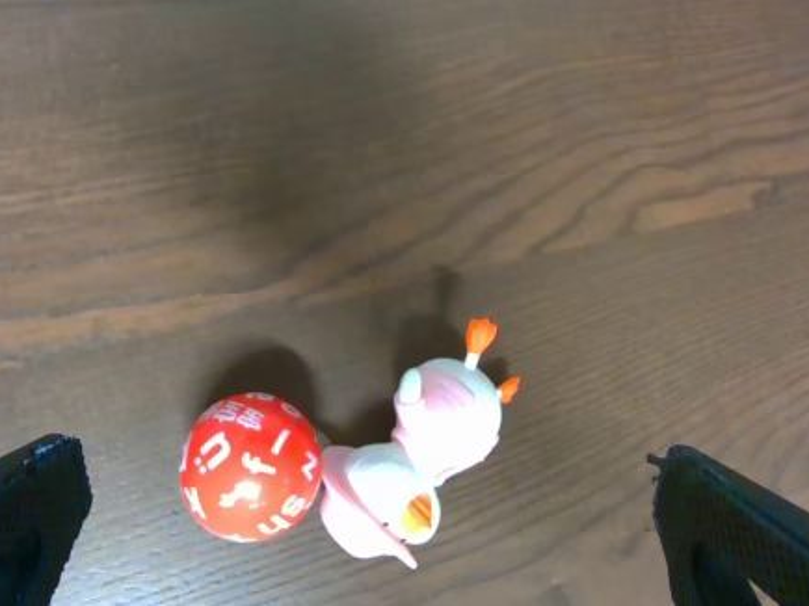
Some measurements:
- If a line-scan sensor read this frame column by column starting from the left edge, which would it capture first, the red ball or the pink toy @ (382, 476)?
a) the red ball
b) the pink toy
- a
- To push the pink toy closer to the red ball, which way in the camera image should the gripper shove it, left or right?
a) left
b) right
- a
